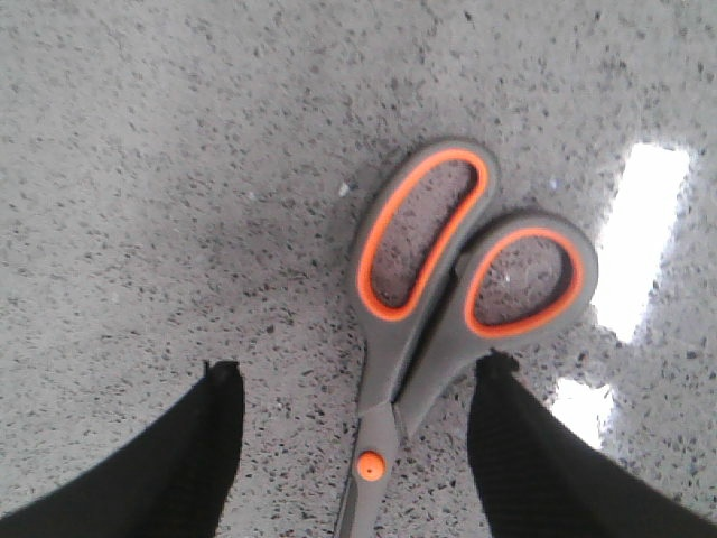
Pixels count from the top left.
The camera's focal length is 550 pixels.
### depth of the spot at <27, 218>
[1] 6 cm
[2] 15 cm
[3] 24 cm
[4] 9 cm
3

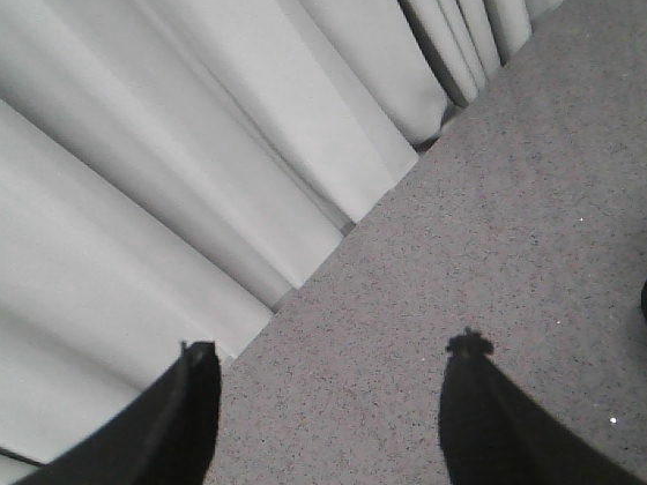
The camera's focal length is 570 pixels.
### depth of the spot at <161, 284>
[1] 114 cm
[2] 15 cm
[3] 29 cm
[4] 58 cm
4

